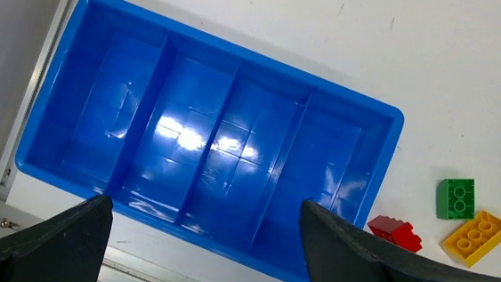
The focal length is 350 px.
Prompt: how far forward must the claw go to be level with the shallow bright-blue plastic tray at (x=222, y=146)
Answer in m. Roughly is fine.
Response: 0.21

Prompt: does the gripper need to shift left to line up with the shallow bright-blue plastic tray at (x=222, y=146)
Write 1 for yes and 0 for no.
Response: 0

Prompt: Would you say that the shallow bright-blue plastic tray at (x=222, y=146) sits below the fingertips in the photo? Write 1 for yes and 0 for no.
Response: 0

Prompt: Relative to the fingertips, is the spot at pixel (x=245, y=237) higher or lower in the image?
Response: lower

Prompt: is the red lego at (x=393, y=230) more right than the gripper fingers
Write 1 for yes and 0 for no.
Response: 1

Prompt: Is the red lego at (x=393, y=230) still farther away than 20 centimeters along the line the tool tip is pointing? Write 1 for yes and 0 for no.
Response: 0

